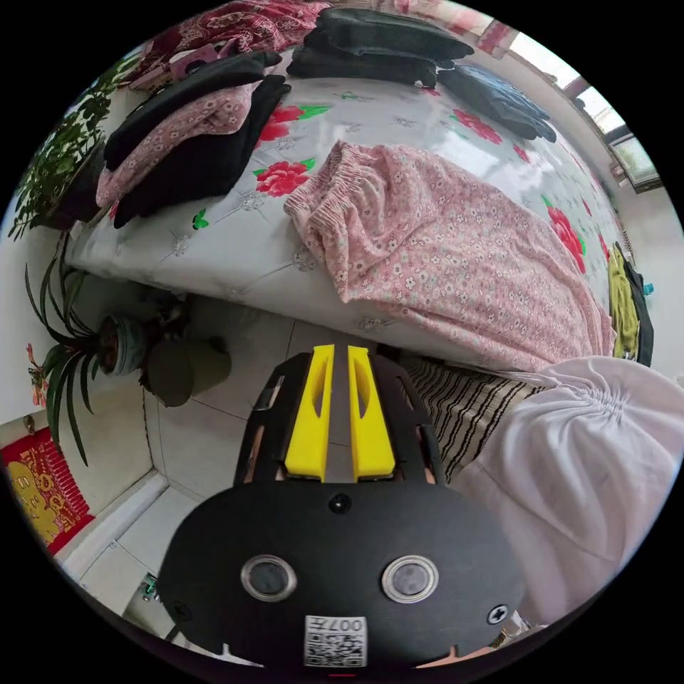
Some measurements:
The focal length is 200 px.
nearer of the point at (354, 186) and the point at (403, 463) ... point at (403, 463)
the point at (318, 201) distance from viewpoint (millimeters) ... 183
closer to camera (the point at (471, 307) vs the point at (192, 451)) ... point at (471, 307)
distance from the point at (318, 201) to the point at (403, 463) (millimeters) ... 239
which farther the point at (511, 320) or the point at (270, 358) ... point at (270, 358)
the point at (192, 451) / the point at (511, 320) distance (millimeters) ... 1481
